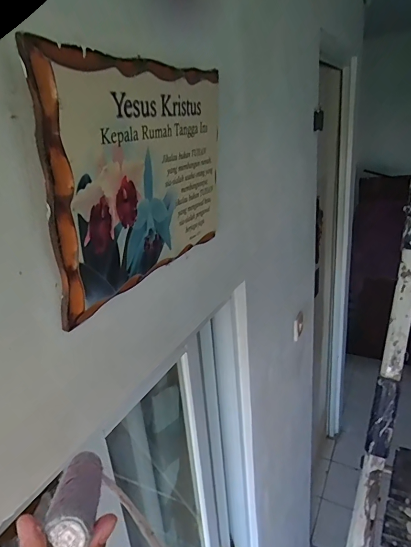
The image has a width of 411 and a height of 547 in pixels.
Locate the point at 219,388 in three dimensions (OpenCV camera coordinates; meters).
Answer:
(0.034, 0.281, 0.936)

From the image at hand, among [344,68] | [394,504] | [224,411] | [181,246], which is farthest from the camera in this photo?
[344,68]

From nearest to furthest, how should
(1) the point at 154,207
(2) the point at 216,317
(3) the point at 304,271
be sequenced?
(1) the point at 154,207 < (2) the point at 216,317 < (3) the point at 304,271

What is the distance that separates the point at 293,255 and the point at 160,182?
901 millimetres

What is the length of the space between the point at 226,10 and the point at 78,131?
536 mm

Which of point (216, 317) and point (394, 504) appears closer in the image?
point (394, 504)

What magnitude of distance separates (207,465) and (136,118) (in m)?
0.879

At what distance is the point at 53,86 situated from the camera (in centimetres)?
29.2

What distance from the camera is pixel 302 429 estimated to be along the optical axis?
6.438 ft

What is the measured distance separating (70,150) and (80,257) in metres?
0.094

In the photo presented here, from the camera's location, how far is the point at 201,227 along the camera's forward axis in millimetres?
568

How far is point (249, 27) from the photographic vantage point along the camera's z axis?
28.11 inches

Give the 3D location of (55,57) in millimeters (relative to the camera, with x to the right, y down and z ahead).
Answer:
(-112, -163, 287)

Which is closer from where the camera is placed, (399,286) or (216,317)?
(399,286)

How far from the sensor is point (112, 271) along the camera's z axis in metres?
0.402

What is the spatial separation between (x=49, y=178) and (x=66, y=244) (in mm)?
58

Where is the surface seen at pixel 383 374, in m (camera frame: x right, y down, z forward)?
(0.224, 0.128, 0.483)

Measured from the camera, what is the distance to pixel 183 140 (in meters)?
0.476

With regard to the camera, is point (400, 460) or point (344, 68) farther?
point (344, 68)

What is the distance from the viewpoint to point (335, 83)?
6.223ft

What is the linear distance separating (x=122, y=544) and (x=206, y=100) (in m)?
0.723

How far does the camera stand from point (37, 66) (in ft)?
0.924

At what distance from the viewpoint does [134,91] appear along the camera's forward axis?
1.236ft
